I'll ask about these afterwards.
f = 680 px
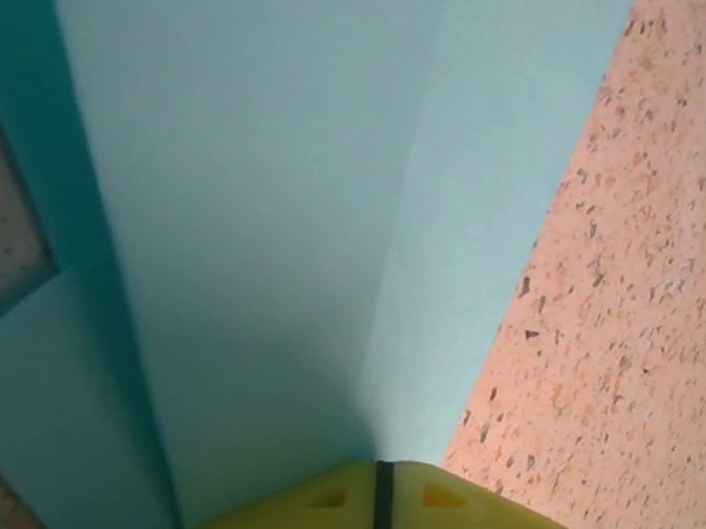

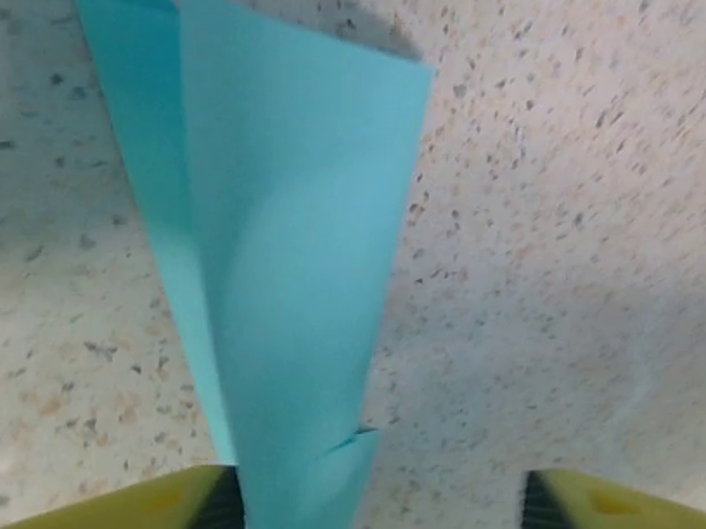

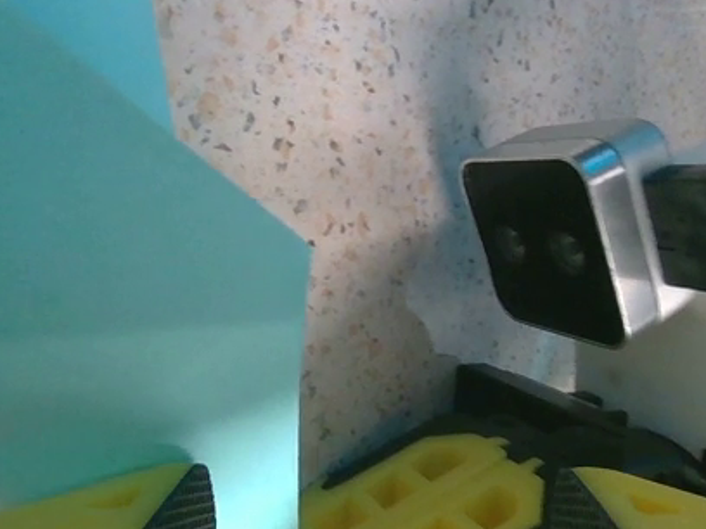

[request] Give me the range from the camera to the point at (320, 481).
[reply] 5.8 in.
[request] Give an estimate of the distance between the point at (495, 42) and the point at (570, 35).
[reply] 2.0 in.
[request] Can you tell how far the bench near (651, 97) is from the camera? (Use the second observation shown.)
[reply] 8.6 in.
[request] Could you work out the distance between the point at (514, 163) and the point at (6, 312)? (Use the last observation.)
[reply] 3.8 in.
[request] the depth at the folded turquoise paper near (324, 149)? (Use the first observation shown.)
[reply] 2.8 in.
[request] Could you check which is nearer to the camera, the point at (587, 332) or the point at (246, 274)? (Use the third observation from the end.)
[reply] The point at (246, 274).
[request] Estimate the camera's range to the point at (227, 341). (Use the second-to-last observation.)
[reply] 5.9 in.
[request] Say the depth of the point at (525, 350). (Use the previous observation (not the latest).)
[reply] 8.7 in.
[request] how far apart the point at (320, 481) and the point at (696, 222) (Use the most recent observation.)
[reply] 3.7 in.
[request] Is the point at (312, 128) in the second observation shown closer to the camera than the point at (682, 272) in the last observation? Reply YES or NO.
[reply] NO.
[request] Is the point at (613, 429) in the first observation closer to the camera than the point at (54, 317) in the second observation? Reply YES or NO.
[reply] NO.
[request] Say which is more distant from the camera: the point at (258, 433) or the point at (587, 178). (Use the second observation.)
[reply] The point at (587, 178).
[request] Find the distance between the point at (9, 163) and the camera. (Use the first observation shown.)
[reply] 2.1 in.
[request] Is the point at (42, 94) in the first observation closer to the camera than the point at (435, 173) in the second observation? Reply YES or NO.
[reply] YES.
